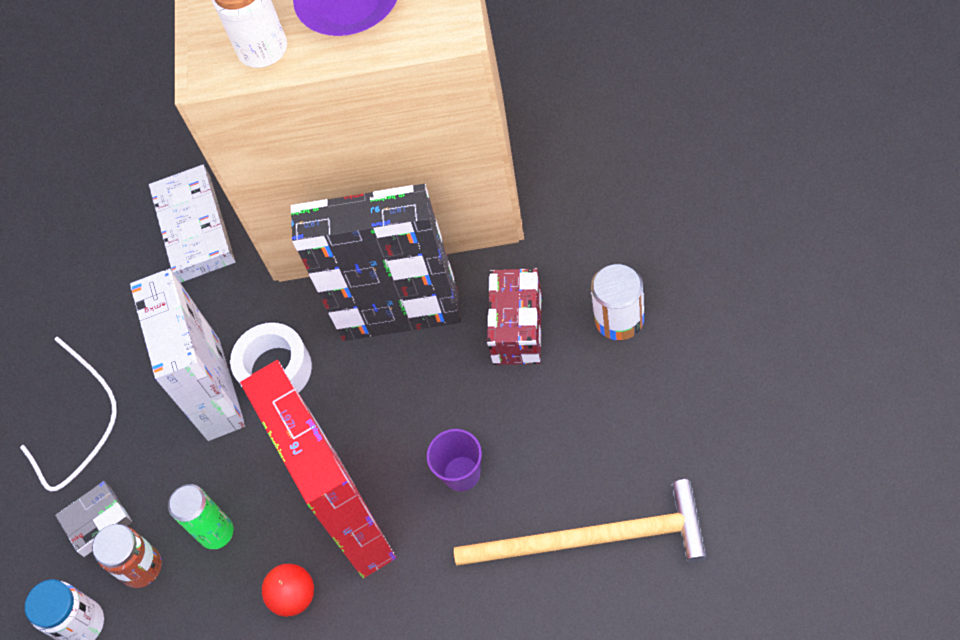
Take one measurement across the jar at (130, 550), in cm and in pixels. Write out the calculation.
Actual size ≈ 6.3 cm
Edges: (112, 574), (141, 536)
Size in the image = √((141 - 112)² + (574 - 536)²) = 48 px
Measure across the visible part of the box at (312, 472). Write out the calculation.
Actual size ≈ 5.8 cm
Edges: (296, 483), (338, 458)
Size in the image = √((338 - 296)² + (483 - 458)²) = 49 px
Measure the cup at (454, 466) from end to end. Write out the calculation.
Actual size ≈ 8.5 cm
Edges: (454, 429), (454, 489)
Size in the image = 489 - 429 = 60 px
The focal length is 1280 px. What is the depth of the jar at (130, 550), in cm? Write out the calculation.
Distance = focal length × actual size / size in the image = 1280 × 6.3 / 48 = 168.0 cm
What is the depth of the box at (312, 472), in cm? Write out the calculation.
Distance = focal length × actual size / size in the image = 1280 × 5.8 / 49 = 151.5 cm
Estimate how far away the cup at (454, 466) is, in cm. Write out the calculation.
Distance = focal length × actual size / size in the image = 1280 × 8.5 / 60 = 181.3 cm
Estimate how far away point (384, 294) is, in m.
1.862
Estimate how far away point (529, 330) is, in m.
1.857
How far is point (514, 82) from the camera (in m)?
2.162
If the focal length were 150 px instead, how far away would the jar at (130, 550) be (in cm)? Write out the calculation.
Distance = focal length × actual size / size in the image = 150 × 6.3 / 48 = 19.7 cm
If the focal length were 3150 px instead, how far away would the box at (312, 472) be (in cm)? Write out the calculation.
Distance = focal length × actual size / size in the image = 3150 × 5.8 / 49 = 372.9 cm
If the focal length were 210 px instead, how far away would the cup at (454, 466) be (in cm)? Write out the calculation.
Distance = focal length × actual size / size in the image = 210 × 8.5 / 60 = 29.8 cm
